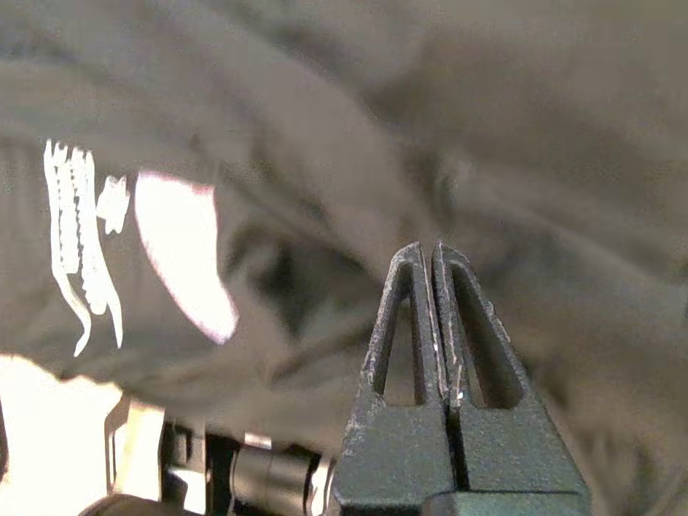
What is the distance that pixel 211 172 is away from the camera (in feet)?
0.58

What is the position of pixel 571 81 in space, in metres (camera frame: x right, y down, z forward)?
(0.067, -0.052, 0.132)

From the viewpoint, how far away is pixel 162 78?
0.19 m

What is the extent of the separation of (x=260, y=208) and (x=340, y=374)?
0.215 ft

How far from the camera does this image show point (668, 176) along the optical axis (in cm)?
12.8

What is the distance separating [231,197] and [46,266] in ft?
0.43

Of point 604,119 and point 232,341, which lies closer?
point 604,119

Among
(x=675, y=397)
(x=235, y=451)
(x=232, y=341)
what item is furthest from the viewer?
(x=235, y=451)

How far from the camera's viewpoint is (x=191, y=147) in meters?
0.18

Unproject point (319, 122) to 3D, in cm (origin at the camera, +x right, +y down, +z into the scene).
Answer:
(-0.8, -4.6, 16.0)

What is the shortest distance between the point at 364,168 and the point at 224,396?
0.12 m

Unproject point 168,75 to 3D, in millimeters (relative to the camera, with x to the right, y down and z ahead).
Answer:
(-67, -70, 188)

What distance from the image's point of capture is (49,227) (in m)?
0.24

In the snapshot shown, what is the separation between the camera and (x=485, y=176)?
144 mm

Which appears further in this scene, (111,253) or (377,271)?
(111,253)

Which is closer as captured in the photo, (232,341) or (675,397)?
(675,397)

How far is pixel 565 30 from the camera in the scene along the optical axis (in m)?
0.13

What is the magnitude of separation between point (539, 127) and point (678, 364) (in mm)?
80

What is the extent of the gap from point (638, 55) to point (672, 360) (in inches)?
3.45

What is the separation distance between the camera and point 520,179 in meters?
0.14

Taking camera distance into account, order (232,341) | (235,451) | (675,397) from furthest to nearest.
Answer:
(235,451) > (232,341) > (675,397)

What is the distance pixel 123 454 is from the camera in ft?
2.30

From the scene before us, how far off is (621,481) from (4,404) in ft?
4.19
